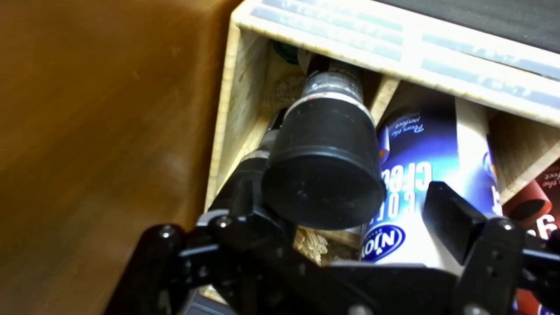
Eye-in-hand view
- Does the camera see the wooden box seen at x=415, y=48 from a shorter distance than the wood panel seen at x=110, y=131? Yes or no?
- No
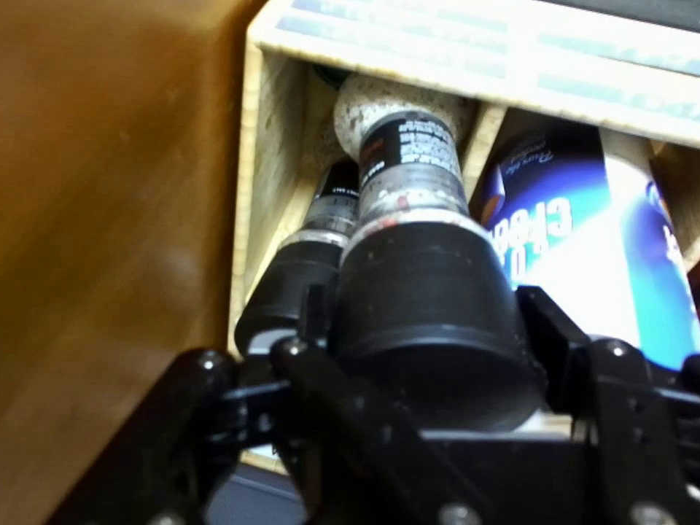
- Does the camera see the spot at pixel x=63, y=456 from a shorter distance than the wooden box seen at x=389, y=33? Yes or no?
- Yes
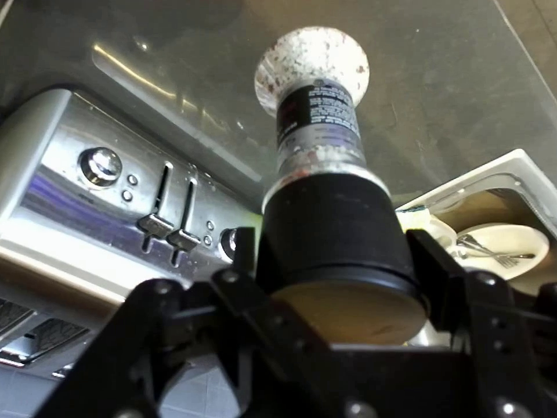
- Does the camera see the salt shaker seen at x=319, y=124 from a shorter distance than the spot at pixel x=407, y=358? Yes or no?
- No
